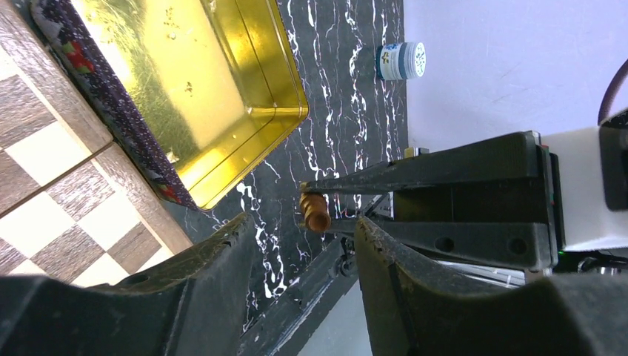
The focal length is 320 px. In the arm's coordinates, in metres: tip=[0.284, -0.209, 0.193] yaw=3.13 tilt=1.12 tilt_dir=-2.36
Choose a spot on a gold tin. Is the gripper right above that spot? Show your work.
Gold tin: at (197, 53)
Spot straight below the gripper: (135, 183)
Offset right in the picture ≈ 0.075 m
Offset up in the picture ≈ 0.106 m
Picture right, in the arm's axes = (cos(yaw), sin(yaw)) = (cos(3.13), sin(3.13)) = (-1.000, 0.012)
Picture up, in the arm's axes = (-sin(yaw), cos(yaw)) = (-0.012, -1.000)
Move = offset right * picture right + offset up * picture up = 0.075 * (-1.000, 0.012) + 0.106 * (-0.012, -1.000) = (-0.076, -0.105) m
Goal = tip + move = (0.284, -0.209) + (-0.076, -0.105) = (0.208, -0.314) m
Length of the move = sqrt((-0.076)^2 + (-0.105)^2) = 0.130 m
Lined up (within 0.02 m)? 0.130 >= 0.02, so no
